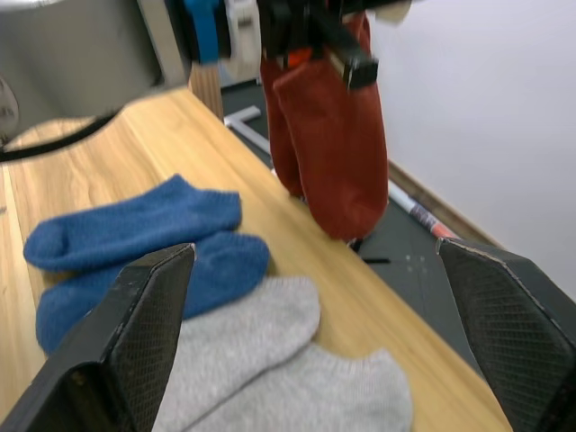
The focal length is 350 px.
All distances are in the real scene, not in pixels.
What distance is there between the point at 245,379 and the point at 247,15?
0.215m

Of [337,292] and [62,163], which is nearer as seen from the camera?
[337,292]

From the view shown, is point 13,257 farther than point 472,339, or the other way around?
point 13,257

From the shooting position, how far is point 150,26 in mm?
133

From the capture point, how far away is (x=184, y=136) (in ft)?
1.508

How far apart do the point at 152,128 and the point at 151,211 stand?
0.642ft

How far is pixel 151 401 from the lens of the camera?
71 mm

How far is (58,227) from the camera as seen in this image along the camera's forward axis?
30.5 cm

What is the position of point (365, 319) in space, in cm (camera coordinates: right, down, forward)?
(6.1, 8.4, 27.5)

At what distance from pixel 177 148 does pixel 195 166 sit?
49 millimetres

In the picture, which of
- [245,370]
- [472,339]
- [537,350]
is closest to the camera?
[537,350]

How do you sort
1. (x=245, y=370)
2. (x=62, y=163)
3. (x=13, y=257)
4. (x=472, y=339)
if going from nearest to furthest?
(x=472, y=339) → (x=245, y=370) → (x=13, y=257) → (x=62, y=163)

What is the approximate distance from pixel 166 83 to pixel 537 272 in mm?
150

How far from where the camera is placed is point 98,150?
439mm

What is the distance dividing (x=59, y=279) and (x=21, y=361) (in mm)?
67

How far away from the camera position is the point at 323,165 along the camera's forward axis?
28.8 centimetres

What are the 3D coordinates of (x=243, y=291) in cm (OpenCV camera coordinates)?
(-3.5, 6.2, 28.0)

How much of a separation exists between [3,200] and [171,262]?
40.8 cm

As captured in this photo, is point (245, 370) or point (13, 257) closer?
point (245, 370)

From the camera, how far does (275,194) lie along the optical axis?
0.377m

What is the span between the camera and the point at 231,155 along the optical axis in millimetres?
427

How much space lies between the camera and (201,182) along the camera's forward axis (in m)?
0.392

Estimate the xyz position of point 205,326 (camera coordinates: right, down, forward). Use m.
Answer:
(-0.061, 0.083, 0.258)
